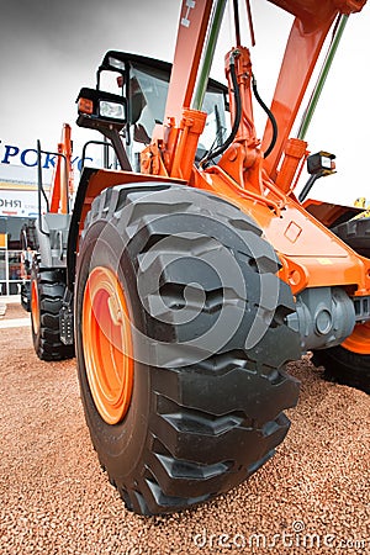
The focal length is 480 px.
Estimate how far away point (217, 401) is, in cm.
200.1
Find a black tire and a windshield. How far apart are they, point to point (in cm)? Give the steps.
Black tire: at (186, 391), depth ≈ 196.6 cm
Windshield: at (156, 106), depth ≈ 422.5 cm
Gap in the image plane ≈ 199.2 cm
Depth gap = 422.5 − 196.6 = 225.9 cm
Total distance = √(gap in the image plane² + depth gap²) = √(199.2² + 225.9²) = 301.2 cm
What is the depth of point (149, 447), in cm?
210.1
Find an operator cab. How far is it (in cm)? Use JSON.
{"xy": [142, 105], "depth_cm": 421.3}
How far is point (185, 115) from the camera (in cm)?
324.8
